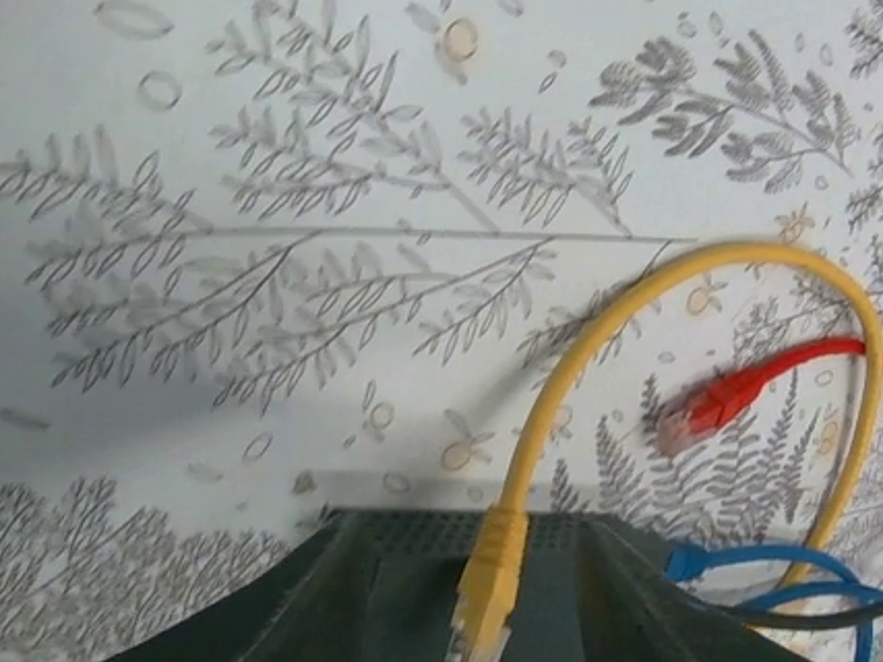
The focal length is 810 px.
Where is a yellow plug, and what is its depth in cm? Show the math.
Position in the image: (486, 586)
Opposite edges: (457, 600), (512, 611)
Size in pixels = √((512 - 457)² + (611 - 600)²) = 56 px
True size ≈ 1.2 cm
Distance = focal length · true size / size in pixels = 810 · 1.2 / 56 = 17.4 cm
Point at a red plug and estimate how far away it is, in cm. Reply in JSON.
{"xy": [716, 404], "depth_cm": 24.3}
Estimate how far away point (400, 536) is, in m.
0.180
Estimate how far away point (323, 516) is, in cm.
19.3
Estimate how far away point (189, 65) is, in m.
0.140
